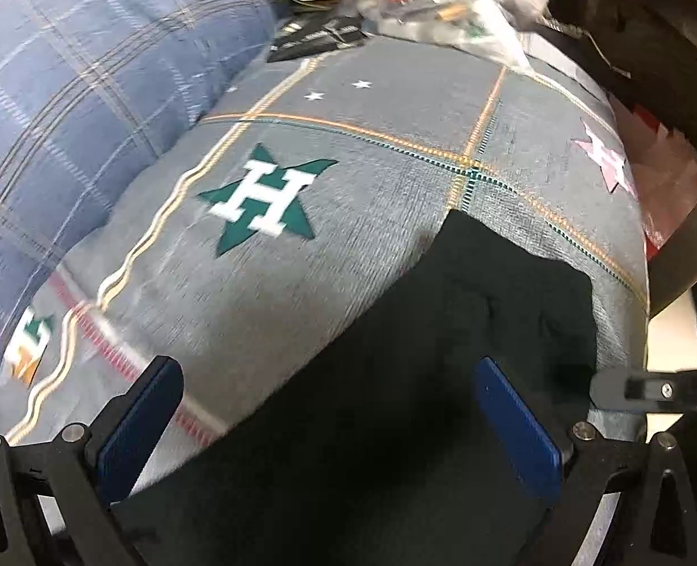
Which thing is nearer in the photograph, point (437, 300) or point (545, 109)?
point (437, 300)

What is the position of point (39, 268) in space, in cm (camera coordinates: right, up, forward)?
(-29.4, 0.7, 23.3)

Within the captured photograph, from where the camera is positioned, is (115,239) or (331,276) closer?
(331,276)

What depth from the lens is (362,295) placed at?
0.205 m

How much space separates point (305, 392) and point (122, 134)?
316 millimetres

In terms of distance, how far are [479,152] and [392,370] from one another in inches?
7.65

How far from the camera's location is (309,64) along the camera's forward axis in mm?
342

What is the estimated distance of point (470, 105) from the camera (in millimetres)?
288

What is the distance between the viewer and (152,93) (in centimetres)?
29.4

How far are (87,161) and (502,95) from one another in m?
0.429

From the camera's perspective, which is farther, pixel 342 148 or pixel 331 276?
pixel 342 148

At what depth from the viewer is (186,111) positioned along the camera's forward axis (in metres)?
0.347

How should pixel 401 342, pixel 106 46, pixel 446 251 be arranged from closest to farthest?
pixel 401 342, pixel 446 251, pixel 106 46

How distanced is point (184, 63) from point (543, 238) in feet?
1.363

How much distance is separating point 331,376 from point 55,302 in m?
0.247

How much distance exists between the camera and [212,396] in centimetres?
18.0

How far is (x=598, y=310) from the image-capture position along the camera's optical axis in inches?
7.51

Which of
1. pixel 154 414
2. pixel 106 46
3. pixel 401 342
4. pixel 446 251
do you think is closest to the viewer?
pixel 154 414

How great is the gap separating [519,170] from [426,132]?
86 millimetres

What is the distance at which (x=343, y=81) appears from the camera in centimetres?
31.7

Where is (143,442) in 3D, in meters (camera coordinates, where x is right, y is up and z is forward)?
(-0.056, -0.045, 0.076)

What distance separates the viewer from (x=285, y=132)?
28.0cm

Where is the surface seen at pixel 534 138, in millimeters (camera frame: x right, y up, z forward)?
(176, 130, 269)
